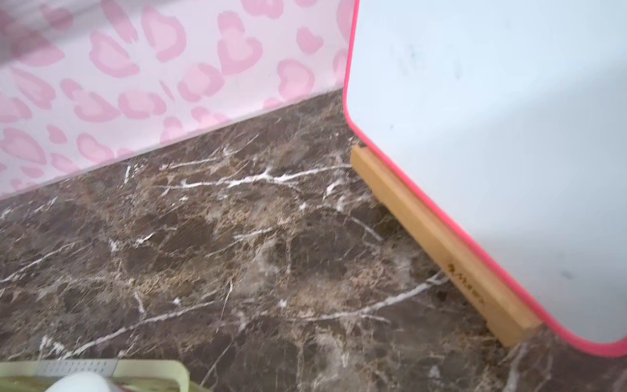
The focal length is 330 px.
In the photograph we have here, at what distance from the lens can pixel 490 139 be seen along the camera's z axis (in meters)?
0.200

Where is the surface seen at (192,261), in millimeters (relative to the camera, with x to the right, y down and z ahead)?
(-138, 71, 371)

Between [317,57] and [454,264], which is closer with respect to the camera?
[454,264]

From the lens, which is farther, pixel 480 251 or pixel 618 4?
pixel 480 251

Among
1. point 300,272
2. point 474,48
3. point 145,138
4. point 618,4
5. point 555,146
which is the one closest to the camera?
point 618,4

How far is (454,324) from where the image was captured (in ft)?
0.804

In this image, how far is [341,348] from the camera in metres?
0.260

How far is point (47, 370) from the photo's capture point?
0.238 m

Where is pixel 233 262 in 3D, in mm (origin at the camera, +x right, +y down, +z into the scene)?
(-86, 68, 350)

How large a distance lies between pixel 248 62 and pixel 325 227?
27.9cm

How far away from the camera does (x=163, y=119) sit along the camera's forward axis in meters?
0.554

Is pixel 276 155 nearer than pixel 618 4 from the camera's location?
No

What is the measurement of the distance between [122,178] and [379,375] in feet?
1.559

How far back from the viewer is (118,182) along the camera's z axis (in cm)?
52.0

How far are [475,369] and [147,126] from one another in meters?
0.562

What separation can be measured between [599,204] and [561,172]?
0.070 feet

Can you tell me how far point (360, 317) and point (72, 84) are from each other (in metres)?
0.531

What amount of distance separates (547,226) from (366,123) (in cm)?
17.6

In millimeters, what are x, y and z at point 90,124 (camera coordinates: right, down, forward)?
(-369, -107, 561)

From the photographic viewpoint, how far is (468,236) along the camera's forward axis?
225 mm

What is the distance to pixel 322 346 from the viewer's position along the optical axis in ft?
0.874

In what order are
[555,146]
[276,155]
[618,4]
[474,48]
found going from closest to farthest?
[618,4] < [555,146] < [474,48] < [276,155]

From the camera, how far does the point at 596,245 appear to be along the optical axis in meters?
0.156
